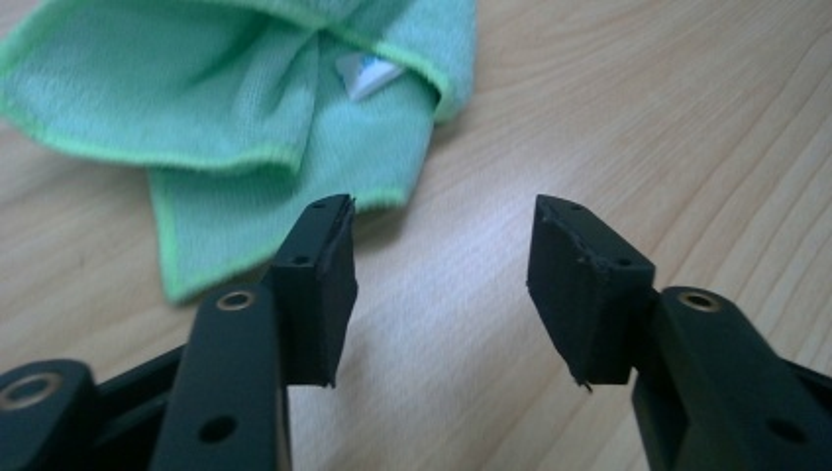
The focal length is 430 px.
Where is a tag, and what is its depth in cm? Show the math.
Position in the image: (367, 73)
Endpoints: (361, 53), (378, 87)
Size in pixels = √((378 − 361)² + (87 − 53)²) = 38 px
Real size ≈ 1.5 cm
Depth = focal length × real size ÷ size in pixels = 430 × 1.5 ÷ 38 = 17.0 cm
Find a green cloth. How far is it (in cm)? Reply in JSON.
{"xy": [181, 87], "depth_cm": 15.3}
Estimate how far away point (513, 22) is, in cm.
21.8
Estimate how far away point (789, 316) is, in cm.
14.6
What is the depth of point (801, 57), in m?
0.218
